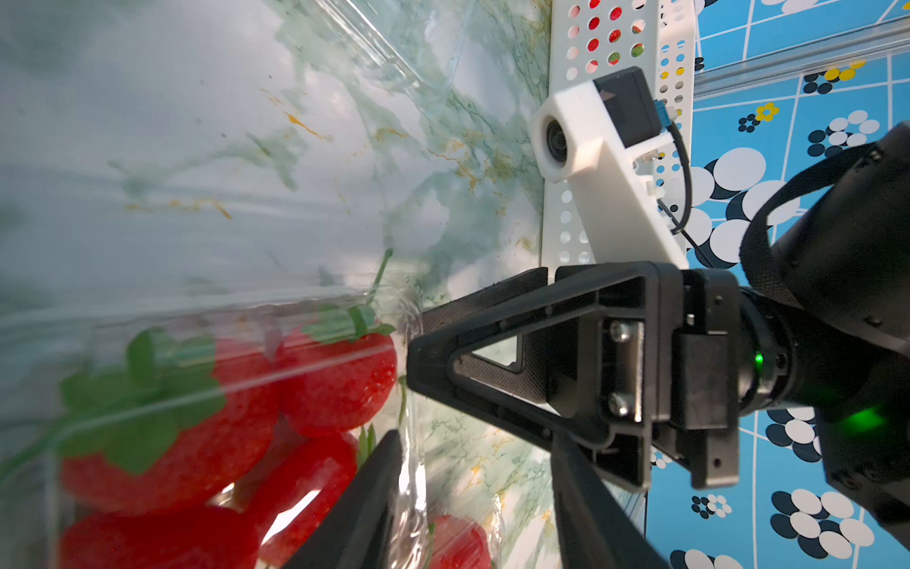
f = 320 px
the white perforated basket at (573, 66) vs the red strawberry at (298, 494) gripper proximity: The red strawberry
